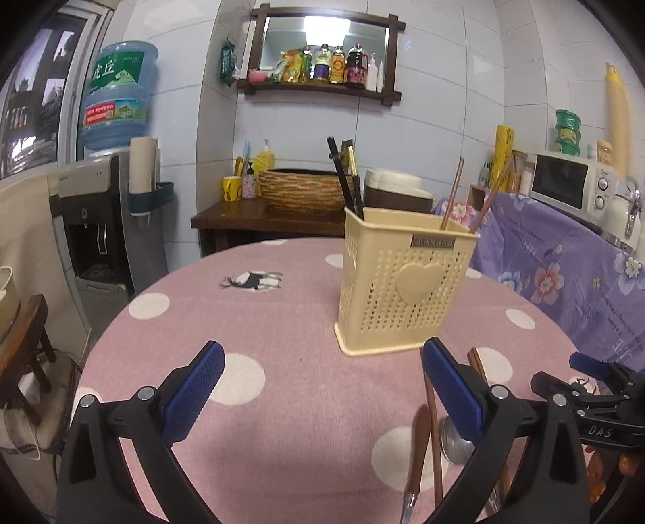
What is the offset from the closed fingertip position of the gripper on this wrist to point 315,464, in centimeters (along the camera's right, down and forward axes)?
(-0.6, 12.0, 2.3)

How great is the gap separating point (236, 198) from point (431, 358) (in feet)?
3.50

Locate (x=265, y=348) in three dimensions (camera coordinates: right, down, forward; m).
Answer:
(-0.066, 0.090, 0.271)

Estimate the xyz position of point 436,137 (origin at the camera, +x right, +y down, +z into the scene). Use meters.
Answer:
(0.592, -0.697, 1.059)

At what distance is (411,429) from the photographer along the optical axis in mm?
185

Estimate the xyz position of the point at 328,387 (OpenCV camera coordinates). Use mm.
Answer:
(5, 118, 231)

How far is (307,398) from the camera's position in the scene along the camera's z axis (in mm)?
216

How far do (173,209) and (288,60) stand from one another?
0.83 m

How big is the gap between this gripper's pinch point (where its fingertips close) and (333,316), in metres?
0.21

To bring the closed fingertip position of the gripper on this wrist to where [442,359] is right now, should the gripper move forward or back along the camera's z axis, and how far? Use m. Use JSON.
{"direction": "back", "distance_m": 0.042}

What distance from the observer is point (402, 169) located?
1.14 meters

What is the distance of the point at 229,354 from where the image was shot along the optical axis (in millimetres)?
256

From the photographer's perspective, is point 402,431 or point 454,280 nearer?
point 402,431

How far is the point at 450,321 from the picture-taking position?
346 mm

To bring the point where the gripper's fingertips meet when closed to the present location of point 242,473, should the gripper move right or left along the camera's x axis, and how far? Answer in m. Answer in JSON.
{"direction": "left", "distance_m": 0.062}

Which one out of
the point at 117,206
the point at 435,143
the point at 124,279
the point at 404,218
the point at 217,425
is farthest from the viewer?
the point at 435,143

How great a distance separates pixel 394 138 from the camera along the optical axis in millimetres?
1070

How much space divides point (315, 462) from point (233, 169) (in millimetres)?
1231

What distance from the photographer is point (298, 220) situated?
77.5 cm

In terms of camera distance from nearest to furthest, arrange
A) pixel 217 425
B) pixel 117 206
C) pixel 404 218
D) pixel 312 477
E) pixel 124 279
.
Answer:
1. pixel 312 477
2. pixel 217 425
3. pixel 404 218
4. pixel 117 206
5. pixel 124 279

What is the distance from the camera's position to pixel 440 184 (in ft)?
3.85

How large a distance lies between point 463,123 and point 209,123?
4.093 feet

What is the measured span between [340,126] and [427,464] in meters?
1.24

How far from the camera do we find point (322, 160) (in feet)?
3.65

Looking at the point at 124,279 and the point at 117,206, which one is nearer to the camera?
the point at 117,206

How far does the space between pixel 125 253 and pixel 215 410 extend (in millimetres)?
689

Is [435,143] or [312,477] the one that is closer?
[312,477]
